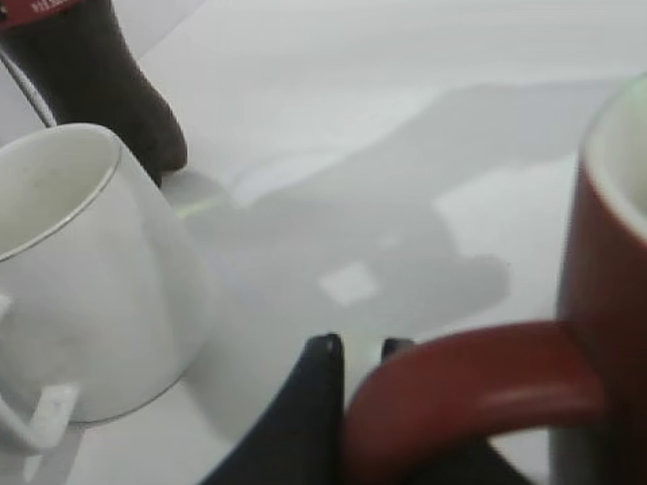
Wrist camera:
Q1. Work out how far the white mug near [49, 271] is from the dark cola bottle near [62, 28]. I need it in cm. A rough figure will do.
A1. About 15 cm.

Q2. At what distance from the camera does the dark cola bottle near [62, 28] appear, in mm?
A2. 326 mm.

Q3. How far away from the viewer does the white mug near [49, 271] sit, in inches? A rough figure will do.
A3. It's roughly 9 in from the lens.

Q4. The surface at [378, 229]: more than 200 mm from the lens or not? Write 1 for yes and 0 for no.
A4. 1

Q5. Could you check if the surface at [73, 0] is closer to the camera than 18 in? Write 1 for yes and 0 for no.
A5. 1

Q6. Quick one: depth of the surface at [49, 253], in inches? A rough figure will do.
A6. The depth is 9 in.

